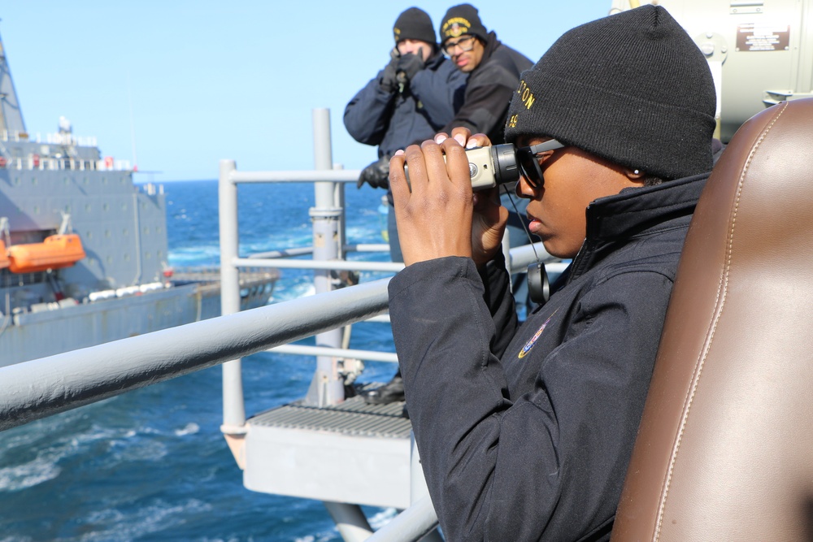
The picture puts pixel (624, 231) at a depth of 1.3 meters.
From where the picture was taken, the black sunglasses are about 1.4 meters away.
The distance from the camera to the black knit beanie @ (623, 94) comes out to 1.3 meters.
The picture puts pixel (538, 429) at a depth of 1.2 meters.
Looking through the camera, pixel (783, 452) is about 1.2 meters away.
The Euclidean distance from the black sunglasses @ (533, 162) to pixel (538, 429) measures 0.3 meters.
